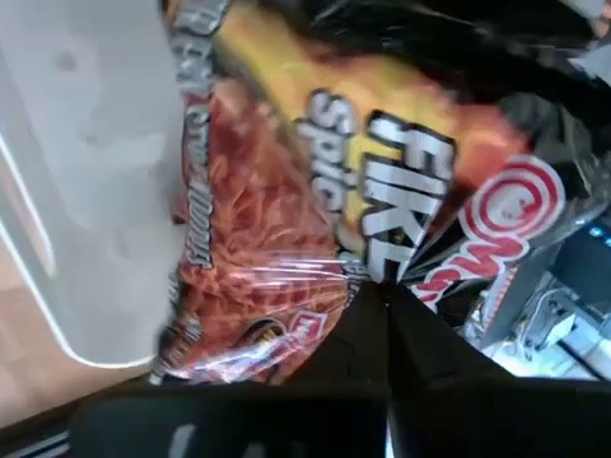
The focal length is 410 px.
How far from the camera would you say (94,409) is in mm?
36

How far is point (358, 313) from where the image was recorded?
8.3 cm

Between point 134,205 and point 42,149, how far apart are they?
4.9cm

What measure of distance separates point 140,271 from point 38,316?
59 mm

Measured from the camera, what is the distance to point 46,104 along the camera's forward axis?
17.9 centimetres

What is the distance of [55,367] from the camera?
0.891 feet

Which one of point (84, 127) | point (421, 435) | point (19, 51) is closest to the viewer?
point (421, 435)

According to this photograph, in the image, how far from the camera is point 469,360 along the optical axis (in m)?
0.063

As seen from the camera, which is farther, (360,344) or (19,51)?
(19,51)

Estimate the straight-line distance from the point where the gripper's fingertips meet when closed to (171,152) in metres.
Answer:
0.151

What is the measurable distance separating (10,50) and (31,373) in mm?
198

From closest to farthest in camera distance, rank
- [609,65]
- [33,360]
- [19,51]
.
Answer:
[19,51], [33,360], [609,65]

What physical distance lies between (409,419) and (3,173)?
20.2cm

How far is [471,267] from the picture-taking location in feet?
0.323

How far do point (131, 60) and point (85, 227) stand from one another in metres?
0.091

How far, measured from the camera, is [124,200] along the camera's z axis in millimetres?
221

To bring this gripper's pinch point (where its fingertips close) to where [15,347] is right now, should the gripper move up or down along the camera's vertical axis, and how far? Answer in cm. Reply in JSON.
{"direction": "down", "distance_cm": 5.0}

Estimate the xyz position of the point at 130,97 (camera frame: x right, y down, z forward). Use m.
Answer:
(-0.079, -0.060, 0.192)

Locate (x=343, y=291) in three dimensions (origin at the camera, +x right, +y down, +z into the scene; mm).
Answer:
(10, 17, 110)

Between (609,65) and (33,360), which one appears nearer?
(33,360)

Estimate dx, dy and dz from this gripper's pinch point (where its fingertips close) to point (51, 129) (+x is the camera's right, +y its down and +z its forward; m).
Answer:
(-0.129, -0.063, 0.078)

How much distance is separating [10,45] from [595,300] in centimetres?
309.4

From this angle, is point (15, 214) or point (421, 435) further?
point (15, 214)

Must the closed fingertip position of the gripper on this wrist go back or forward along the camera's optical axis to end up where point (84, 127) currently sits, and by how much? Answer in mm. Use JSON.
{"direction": "forward", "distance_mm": 83}

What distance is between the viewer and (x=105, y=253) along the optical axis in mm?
238

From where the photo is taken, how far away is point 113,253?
9.47 inches

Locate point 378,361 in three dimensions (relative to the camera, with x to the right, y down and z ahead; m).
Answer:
(0.012, 0.021, 0.064)
